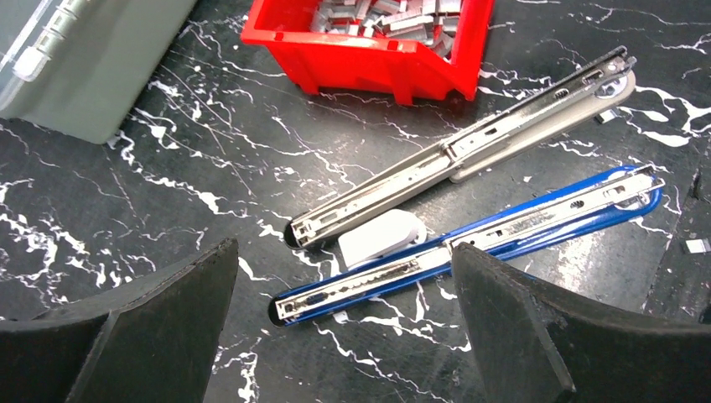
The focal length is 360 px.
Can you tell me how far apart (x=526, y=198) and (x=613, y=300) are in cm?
8.7

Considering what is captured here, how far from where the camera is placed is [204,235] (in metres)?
0.336

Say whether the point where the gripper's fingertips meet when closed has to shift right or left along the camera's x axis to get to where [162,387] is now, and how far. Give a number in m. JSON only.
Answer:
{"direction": "left", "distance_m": 0.045}

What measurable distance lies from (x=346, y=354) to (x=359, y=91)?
0.225 m

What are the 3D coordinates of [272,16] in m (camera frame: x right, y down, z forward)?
(-0.063, -0.156, 0.298)

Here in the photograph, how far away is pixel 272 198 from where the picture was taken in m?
0.327

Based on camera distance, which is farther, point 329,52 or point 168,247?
point 168,247

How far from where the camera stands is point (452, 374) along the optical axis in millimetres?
254

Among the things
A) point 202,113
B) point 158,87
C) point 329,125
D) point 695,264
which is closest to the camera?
point 695,264

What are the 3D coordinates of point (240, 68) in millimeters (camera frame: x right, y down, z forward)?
(-113, -142, 376)

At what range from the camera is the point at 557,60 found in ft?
0.952

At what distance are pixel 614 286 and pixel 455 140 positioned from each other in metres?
0.146

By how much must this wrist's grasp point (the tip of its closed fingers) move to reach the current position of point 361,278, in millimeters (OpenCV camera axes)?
(12, 36, 115)

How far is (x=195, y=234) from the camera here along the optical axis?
13.37 inches

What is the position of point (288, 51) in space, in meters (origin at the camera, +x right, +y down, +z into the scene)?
(-0.048, -0.121, 0.285)

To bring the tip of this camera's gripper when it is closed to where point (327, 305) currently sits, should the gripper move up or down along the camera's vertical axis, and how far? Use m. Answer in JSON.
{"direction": "down", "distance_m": 0.055}

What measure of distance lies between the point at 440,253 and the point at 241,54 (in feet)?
0.953

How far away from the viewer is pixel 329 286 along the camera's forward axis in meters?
0.268

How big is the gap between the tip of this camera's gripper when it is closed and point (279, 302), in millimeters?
141

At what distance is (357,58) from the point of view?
0.270 m

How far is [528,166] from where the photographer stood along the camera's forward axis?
0.276 meters

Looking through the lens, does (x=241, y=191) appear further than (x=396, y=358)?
Yes

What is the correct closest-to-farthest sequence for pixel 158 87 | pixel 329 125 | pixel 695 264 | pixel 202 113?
1. pixel 695 264
2. pixel 329 125
3. pixel 202 113
4. pixel 158 87

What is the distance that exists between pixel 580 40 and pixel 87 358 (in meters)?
0.362

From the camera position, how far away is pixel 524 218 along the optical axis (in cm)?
24.4

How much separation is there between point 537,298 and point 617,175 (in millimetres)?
222
